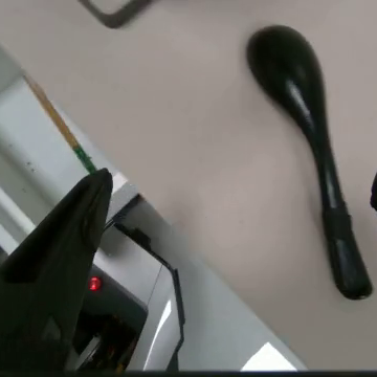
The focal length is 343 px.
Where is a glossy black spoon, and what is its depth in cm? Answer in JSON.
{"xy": [316, 157], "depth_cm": 18.8}
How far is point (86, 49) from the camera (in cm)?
20.2
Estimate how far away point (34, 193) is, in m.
0.574
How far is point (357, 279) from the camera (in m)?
0.193
